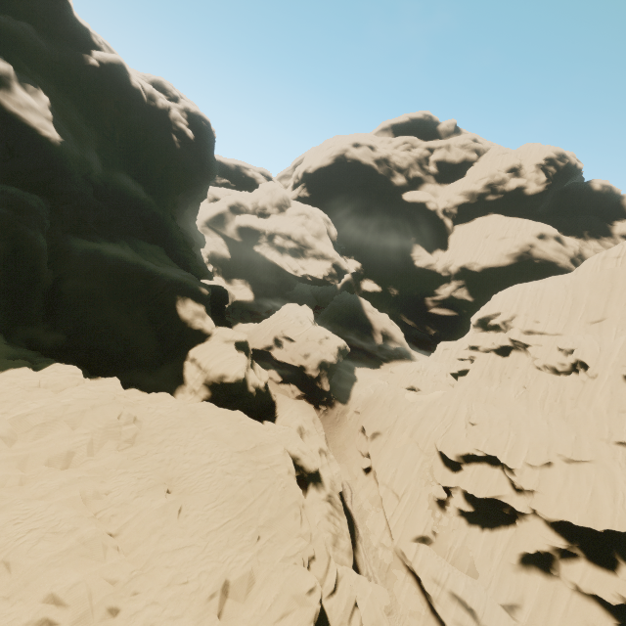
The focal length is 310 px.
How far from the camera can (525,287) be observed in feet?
160

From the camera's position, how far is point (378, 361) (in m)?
65.8

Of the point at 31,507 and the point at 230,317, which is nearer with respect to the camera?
the point at 31,507

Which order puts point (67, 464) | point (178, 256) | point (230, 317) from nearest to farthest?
point (67, 464), point (178, 256), point (230, 317)

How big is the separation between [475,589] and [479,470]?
30.8 feet

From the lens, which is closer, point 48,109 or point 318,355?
point 48,109

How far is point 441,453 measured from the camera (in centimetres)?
3538

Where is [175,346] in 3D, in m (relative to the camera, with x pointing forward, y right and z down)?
(32.56, -14.30, 3.51)

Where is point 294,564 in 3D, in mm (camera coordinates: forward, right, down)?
(16484, -953, 13265)

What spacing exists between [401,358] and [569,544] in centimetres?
4781

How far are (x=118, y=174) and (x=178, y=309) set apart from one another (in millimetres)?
17702

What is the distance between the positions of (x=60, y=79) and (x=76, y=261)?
63.7 feet

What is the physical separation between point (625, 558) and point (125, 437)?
34.5 metres

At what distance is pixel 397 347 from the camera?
71875 millimetres

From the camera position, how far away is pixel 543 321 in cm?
4291

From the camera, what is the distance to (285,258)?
225 ft

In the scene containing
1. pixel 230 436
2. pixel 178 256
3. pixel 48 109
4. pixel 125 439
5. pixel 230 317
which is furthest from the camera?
pixel 230 317

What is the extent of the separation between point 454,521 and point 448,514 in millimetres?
809

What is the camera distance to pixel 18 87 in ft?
82.2

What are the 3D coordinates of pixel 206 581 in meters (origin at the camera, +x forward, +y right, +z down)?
(13.70, -4.64, 11.75)

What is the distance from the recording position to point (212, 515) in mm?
16500

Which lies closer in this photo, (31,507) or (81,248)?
(31,507)

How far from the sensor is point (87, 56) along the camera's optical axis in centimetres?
3469
